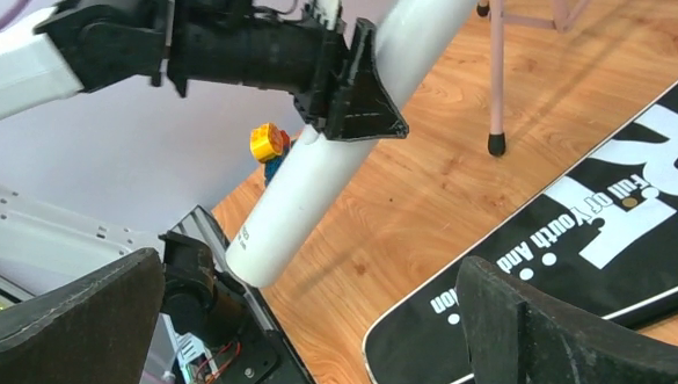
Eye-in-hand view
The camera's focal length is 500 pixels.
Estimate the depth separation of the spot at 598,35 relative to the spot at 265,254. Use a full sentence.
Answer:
The distance from the camera to the spot at 598,35 exceeds that to the spot at 265,254 by 12cm.
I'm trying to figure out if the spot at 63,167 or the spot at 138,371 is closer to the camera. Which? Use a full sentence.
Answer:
Of the spot at 138,371 and the spot at 63,167, the one nearer the lens is the spot at 138,371.
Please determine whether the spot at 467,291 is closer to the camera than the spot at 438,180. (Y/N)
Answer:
Y
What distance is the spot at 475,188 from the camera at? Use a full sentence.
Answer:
The distance between the camera and the spot at 475,188 comes out to 57cm.
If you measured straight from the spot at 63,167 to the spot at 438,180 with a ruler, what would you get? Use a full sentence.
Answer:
The segment joining the spot at 63,167 and the spot at 438,180 has a length of 56cm.
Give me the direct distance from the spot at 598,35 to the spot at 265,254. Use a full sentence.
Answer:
The segment joining the spot at 598,35 and the spot at 265,254 has a length of 49cm.
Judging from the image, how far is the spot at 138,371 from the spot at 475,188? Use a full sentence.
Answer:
The real-world distance between the spot at 138,371 and the spot at 475,188 is approximately 50cm.
